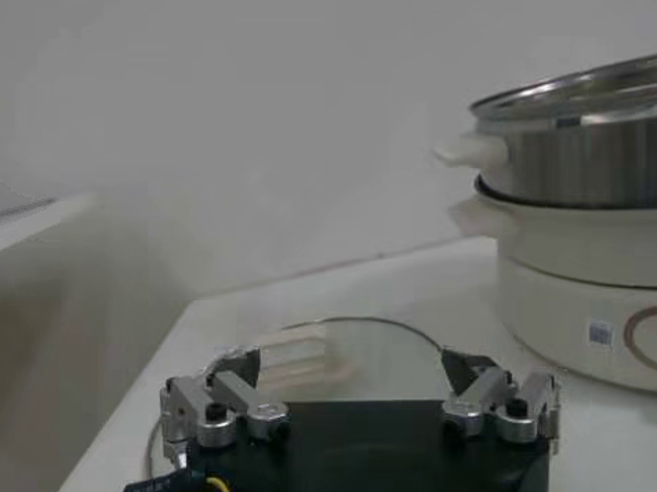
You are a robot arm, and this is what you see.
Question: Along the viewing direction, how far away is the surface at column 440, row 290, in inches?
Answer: The camera is 22.4 inches from the surface at column 440, row 290.

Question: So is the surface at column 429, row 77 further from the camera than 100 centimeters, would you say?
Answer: no

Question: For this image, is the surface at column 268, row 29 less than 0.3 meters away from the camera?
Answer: no

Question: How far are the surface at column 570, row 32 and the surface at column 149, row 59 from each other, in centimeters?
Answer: I'd say 58.9 centimeters.

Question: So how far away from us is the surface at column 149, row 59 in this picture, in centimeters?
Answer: About 64.1 centimeters from the camera.

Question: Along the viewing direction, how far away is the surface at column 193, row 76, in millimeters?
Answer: 647 millimeters from the camera.

